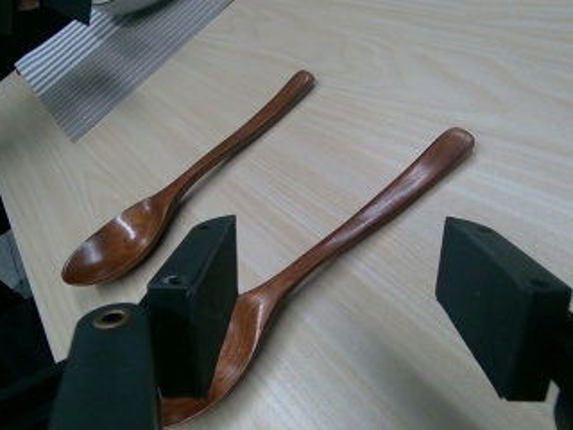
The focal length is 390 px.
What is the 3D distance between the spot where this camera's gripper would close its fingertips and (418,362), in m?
0.059

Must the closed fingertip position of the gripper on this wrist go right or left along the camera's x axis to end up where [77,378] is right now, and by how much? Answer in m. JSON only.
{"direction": "left", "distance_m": 0.042}

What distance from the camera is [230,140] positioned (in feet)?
0.768

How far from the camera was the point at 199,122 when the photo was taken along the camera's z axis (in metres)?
0.273

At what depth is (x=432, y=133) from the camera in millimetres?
183

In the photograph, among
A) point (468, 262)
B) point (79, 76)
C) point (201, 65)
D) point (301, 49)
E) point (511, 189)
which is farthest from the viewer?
point (79, 76)

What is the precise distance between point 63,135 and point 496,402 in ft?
1.251

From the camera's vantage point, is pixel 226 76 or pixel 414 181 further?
pixel 226 76

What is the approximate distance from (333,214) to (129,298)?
4.62 inches

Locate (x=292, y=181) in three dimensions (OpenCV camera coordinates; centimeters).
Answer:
(0.4, -1.7, 20.5)

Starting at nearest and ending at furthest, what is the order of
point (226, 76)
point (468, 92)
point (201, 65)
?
point (468, 92) < point (226, 76) < point (201, 65)

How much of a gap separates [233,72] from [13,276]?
5.074 feet

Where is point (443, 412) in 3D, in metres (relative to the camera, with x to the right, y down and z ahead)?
(0.050, 0.063, 0.122)

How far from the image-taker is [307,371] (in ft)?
0.484

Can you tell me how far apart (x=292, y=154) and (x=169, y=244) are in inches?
3.33

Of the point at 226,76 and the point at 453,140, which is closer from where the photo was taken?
the point at 453,140

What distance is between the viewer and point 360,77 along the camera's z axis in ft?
0.745

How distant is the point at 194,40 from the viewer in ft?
1.156

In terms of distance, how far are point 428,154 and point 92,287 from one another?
195 mm

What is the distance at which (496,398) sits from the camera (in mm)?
118

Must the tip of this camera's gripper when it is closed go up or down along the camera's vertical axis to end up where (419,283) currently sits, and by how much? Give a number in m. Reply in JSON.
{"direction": "down", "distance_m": 0.020}

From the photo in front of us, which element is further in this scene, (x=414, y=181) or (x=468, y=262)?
(x=414, y=181)

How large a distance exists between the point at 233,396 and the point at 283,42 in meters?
0.240

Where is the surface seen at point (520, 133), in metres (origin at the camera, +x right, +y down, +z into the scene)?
(0.101, -0.035, 0.163)

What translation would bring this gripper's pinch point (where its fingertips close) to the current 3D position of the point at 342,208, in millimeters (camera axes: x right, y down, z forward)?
(14, -9, 70)

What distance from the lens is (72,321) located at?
0.713 feet

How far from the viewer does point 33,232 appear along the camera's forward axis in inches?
11.37
